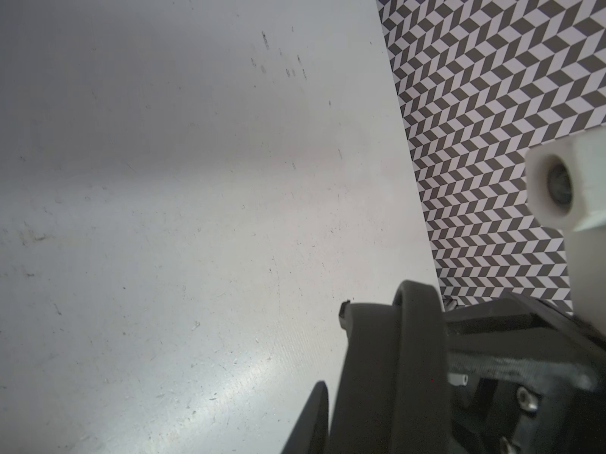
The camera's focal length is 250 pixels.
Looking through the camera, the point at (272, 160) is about 36.2 centimetres away.
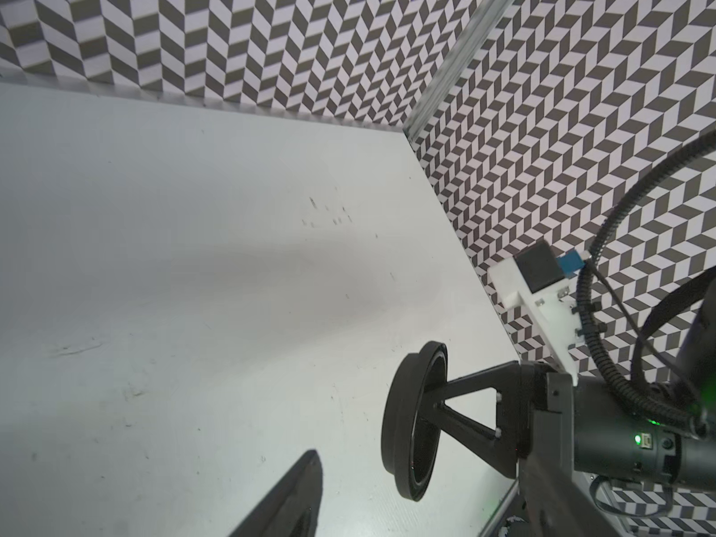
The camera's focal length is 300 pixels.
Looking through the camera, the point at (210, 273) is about 40.6 centimetres away.
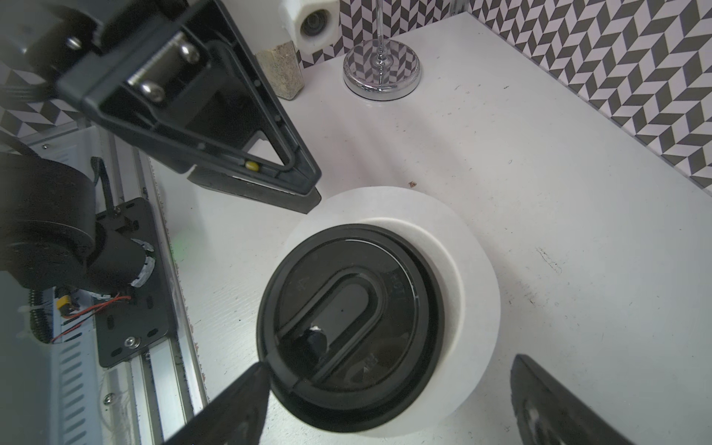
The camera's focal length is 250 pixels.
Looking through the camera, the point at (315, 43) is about 16.4 centimetres away.
